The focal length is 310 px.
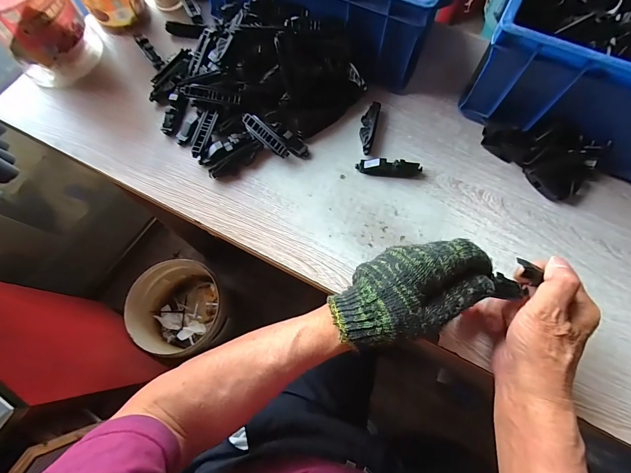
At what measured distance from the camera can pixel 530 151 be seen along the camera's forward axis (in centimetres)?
38.6

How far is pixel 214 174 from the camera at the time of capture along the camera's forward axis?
39.5 cm

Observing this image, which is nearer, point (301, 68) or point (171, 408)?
point (171, 408)

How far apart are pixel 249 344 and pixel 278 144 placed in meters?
0.243

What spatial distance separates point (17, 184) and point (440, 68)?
116.9cm

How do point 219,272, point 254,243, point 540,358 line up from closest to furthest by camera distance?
point 540,358 → point 254,243 → point 219,272

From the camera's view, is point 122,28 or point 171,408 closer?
point 171,408

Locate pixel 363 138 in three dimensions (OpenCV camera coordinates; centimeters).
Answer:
(6.2, -12.8, 40.4)

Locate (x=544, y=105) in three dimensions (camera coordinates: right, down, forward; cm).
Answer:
(26.7, -15.3, 36.0)

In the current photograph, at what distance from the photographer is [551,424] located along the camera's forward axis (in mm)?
242

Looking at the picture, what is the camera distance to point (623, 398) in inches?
12.24

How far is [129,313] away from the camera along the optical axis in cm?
83.7

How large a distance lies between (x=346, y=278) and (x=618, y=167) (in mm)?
375

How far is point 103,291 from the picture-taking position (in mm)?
1077

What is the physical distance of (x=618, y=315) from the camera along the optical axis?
1.106 feet

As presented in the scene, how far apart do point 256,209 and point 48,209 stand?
3.568 feet

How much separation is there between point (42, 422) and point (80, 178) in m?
0.973

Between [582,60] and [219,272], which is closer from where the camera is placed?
[582,60]

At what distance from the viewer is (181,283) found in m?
1.009

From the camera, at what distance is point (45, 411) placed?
40.1cm

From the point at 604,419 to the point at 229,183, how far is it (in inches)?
18.79

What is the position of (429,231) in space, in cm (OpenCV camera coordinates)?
(13.9, -0.5, 37.6)

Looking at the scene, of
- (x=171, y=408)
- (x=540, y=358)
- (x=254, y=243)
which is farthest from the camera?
(x=254, y=243)
